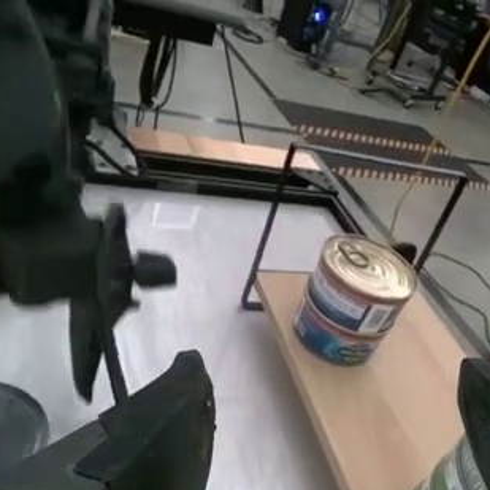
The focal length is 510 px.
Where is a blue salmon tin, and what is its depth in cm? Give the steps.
Location: (343, 348)
Edges: (296, 315), (368, 356)
Apparent span = √((368 - 296)² + (356 - 315)²) = 83 px
True span ≈ 7.2 cm
Distance from the camera = focal length × true span / apparent span = 510 × 7.2 / 83 = 44.2 cm
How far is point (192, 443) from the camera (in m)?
0.085
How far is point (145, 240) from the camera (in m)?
0.566
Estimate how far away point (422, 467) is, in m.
0.393
